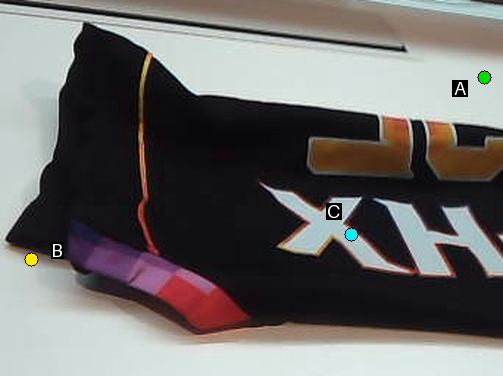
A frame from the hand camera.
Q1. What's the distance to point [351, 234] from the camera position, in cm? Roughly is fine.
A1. 38

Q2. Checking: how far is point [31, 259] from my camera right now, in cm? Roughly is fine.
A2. 33

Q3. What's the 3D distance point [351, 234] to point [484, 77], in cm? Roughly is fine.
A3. 38

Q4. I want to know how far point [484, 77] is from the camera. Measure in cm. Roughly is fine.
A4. 67

